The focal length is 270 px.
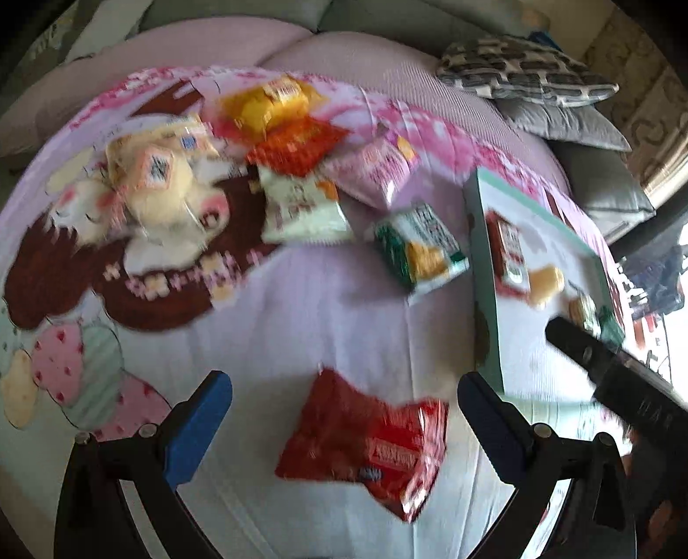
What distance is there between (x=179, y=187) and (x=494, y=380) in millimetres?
249

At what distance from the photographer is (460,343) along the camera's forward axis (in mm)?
186

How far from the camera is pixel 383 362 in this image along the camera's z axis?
6.53 inches

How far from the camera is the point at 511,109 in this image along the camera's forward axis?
0.422 meters

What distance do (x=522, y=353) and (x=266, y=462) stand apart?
0.220 m

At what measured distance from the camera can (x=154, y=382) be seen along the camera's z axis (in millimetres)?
121

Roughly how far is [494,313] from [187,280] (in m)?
0.213

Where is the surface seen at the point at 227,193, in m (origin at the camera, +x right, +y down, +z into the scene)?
(-0.092, -0.070, 0.193)

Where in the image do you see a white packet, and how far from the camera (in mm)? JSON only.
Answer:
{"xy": [300, 206], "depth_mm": 180}

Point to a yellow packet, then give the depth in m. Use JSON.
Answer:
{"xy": [266, 105], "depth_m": 0.201}

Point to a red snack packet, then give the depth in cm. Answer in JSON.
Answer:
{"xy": [366, 441], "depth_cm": 10.6}

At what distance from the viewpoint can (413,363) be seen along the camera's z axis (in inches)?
6.71

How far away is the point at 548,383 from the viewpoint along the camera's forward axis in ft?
0.626

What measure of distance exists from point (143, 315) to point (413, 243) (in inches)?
7.31

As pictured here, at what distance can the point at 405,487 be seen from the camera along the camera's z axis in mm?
96

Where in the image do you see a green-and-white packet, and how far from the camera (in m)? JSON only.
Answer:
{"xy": [416, 249], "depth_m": 0.175}

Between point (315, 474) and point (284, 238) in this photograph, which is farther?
point (284, 238)

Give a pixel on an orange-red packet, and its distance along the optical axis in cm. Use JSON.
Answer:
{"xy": [296, 144], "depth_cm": 21.0}

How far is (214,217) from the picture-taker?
0.181m

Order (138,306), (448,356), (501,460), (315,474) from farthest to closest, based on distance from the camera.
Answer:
(448,356), (138,306), (315,474), (501,460)

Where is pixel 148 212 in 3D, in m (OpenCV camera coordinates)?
(-0.127, -0.046, 0.138)

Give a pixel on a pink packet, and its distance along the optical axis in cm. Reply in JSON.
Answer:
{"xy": [379, 167], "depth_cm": 20.0}

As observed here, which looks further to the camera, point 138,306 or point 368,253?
point 368,253
